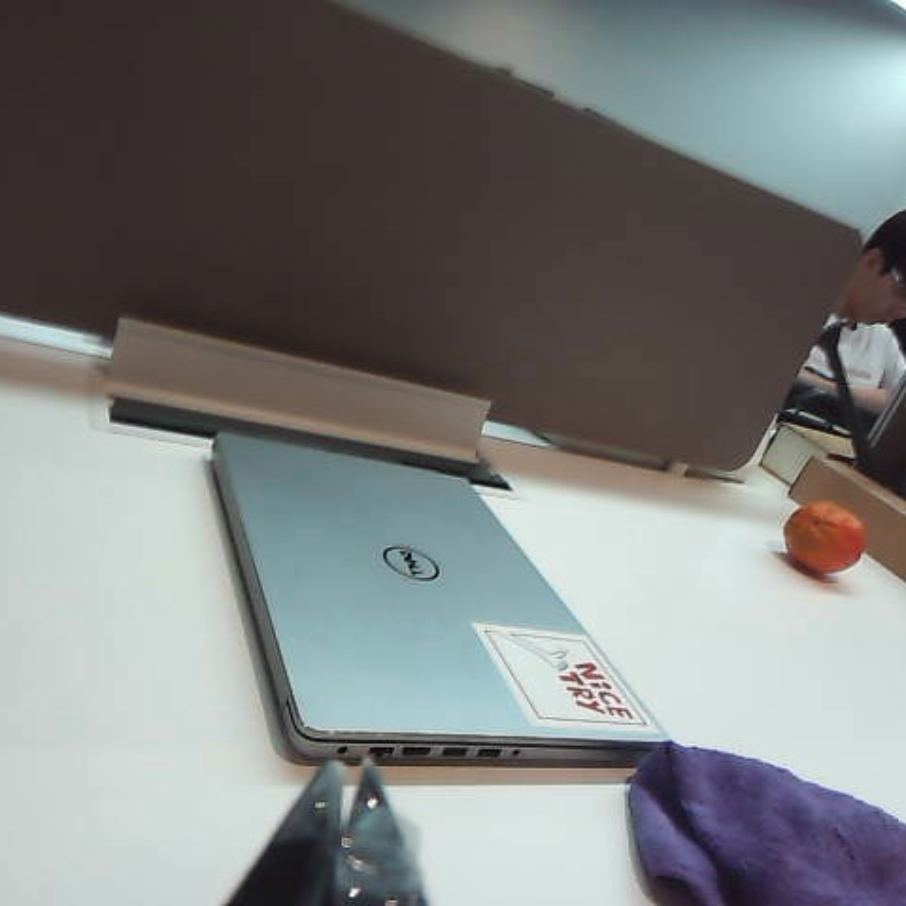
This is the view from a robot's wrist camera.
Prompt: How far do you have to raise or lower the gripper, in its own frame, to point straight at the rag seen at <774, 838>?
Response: Down 0.288 m.

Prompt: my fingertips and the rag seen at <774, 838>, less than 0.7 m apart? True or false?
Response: True.

